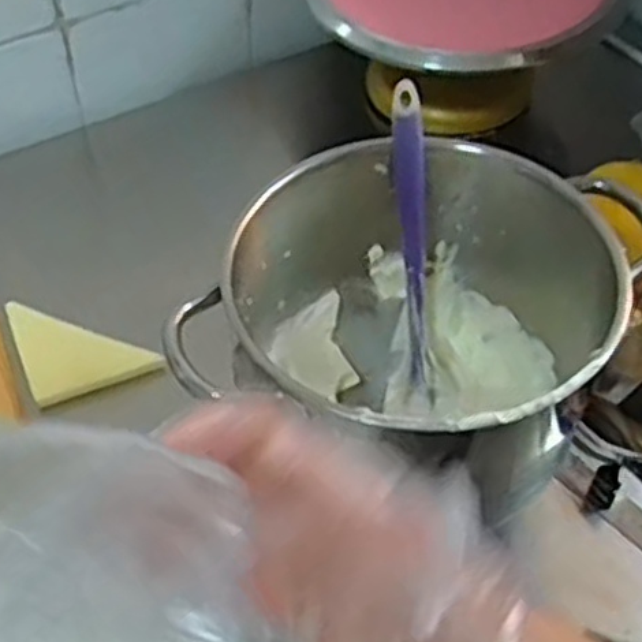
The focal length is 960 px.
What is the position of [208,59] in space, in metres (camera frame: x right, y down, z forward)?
(-0.123, -0.273, 1.056)

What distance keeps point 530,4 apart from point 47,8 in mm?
455

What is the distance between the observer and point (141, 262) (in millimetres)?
1110

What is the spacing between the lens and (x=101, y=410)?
0.783 metres

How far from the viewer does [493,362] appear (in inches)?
28.09

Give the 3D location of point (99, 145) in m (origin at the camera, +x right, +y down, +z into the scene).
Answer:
(-0.245, -0.188, 1.062)

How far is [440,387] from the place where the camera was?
68.0cm

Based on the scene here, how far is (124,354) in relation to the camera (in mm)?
770

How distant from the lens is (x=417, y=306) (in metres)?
0.676

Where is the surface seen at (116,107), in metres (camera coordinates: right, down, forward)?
(-0.219, -0.222, 1.033)

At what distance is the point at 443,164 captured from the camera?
0.650m

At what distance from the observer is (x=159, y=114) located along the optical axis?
43.09 inches

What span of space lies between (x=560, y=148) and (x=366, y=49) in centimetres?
29.3

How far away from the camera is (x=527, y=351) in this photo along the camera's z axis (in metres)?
0.702
